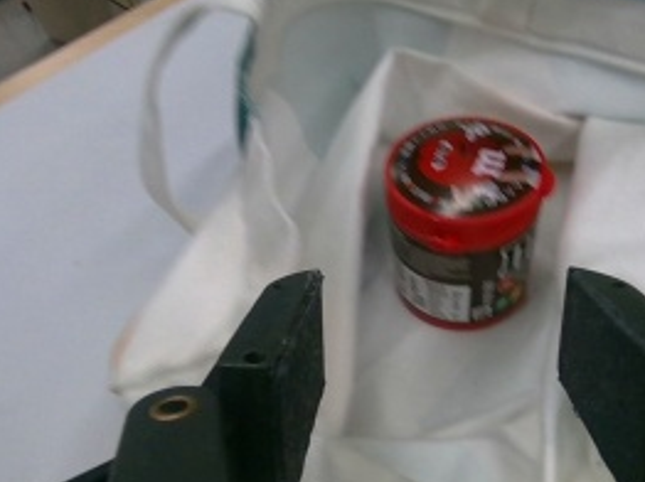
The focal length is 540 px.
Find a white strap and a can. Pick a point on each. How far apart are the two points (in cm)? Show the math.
White strap: at (151, 143), depth ≈ 35.5 cm
Can: at (471, 180), depth ≈ 20.1 cm
Gap in the image plane ≈ 19.7 cm
Depth gap = 35.5 - 20.1 = 15.4 cm
Distance = √(gap in the image plane² + depth gap²) = √(19.7² + 15.4²) = 25.0 cm
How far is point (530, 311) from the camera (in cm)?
25.1
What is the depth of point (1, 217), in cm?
32.9
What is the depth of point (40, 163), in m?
0.361
